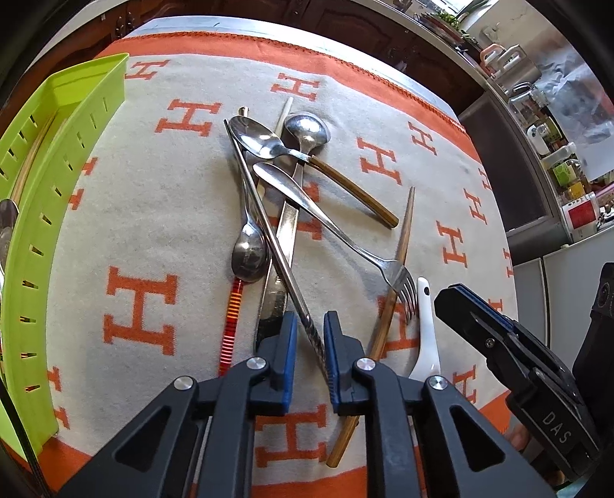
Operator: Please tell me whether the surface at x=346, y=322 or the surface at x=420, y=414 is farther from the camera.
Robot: the surface at x=346, y=322
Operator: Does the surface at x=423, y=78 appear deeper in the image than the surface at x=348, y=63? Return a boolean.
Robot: true
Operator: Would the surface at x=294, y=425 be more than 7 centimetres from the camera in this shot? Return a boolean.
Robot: true
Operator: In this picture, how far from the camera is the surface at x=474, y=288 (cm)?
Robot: about 20.8 centimetres
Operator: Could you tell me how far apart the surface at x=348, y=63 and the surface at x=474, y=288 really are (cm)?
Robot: about 34.4 centimetres
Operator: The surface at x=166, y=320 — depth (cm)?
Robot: about 10.9 centimetres
